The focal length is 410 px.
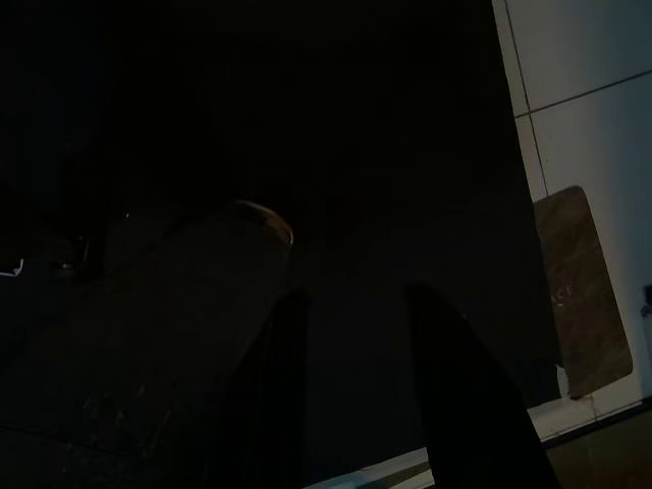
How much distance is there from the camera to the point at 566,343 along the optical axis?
2.721 feet

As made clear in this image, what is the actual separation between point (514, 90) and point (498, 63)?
5.7 centimetres

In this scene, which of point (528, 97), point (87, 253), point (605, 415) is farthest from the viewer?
point (605, 415)

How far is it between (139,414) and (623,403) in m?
1.122

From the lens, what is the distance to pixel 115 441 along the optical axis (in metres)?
0.083

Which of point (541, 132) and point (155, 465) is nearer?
point (155, 465)

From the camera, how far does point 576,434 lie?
0.917 meters

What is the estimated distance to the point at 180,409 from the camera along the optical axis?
0.093m

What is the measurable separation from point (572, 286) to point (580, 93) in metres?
0.370

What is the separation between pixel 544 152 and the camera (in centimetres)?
74.2

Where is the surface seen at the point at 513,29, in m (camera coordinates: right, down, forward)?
(0.323, -0.348, 0.682)

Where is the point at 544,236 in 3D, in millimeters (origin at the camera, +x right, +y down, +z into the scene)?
(422, 2, 770)

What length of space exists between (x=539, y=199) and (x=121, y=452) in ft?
2.662

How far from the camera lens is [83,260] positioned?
0.574 metres

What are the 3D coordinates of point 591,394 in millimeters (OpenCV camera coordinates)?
(584, 346, 873)

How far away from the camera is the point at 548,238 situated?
775 millimetres

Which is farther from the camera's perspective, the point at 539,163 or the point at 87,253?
the point at 539,163

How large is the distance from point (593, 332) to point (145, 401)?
97.4 centimetres

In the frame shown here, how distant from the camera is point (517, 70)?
2.269 ft

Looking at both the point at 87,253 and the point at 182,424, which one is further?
the point at 87,253

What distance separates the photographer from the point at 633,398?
89.2cm

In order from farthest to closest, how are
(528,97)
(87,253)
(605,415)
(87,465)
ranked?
(605,415) > (528,97) > (87,253) > (87,465)
